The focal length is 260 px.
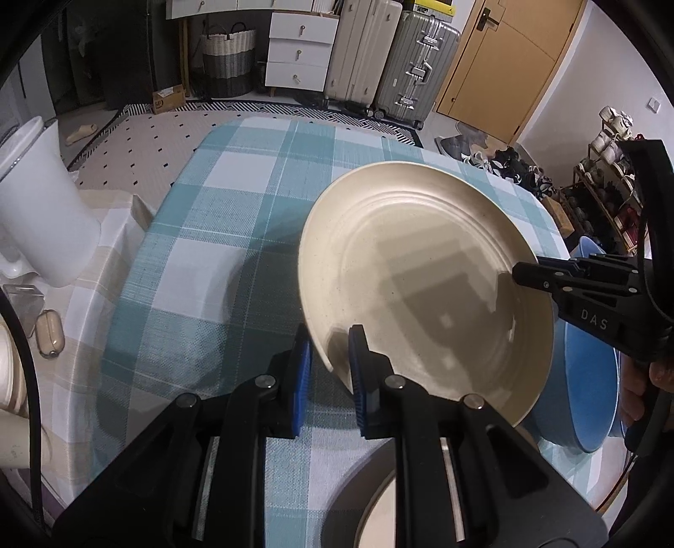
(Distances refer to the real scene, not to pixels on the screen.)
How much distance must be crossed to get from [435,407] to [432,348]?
0.315 feet

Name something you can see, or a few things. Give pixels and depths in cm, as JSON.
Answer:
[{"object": "checked tablecloth", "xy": [236, 198], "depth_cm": 30.0}]

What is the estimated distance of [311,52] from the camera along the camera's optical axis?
48.67 inches

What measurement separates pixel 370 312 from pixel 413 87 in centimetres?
180.9

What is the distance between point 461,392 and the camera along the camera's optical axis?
0.143 meters

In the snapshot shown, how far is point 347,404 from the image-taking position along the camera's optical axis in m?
0.201

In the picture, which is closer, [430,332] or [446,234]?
[430,332]

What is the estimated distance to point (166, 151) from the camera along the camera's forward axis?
1.086 meters

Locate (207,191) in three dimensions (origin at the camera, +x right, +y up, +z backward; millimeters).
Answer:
(-157, 93, -299)

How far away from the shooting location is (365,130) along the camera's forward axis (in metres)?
1.505

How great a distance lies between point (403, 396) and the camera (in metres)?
0.069

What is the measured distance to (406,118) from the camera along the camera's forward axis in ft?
5.280

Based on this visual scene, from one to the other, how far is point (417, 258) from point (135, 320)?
26.4 cm

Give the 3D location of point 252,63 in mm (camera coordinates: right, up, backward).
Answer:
(-552, 1438, -1383)

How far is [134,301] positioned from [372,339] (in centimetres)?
23.1

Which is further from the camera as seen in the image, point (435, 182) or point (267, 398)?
point (435, 182)

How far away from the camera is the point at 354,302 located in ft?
0.531

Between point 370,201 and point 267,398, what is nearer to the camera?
point 267,398
